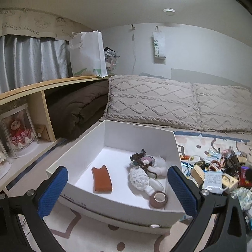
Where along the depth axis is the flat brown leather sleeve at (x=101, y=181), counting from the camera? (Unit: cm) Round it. 30cm
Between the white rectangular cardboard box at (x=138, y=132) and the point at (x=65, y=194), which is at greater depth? the white rectangular cardboard box at (x=138, y=132)
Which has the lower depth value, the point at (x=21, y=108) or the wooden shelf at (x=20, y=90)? the wooden shelf at (x=20, y=90)
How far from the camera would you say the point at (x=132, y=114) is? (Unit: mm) 757mm
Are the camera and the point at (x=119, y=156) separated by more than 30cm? yes
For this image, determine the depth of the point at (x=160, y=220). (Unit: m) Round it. 0.14m
